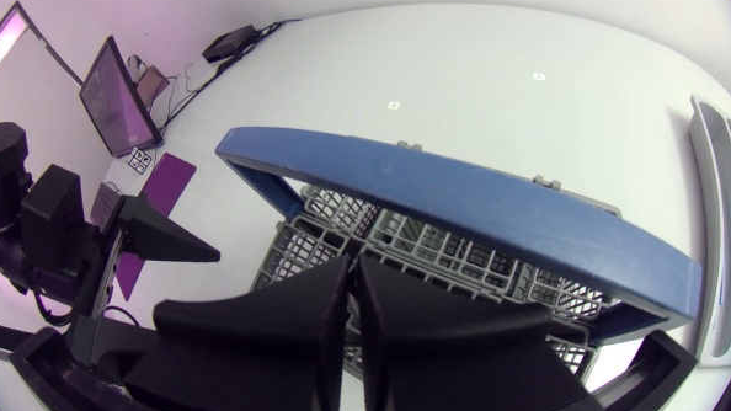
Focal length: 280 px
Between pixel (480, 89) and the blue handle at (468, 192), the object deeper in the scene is pixel (480, 89).
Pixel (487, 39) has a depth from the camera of 40.4 cm.
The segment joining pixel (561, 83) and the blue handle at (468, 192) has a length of 40.8 cm.
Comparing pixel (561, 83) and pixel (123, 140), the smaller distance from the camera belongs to pixel (561, 83).
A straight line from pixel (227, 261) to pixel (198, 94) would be 68.6 cm long.
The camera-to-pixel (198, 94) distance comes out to 75.2 cm.
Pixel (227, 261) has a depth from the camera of 36.6 cm.
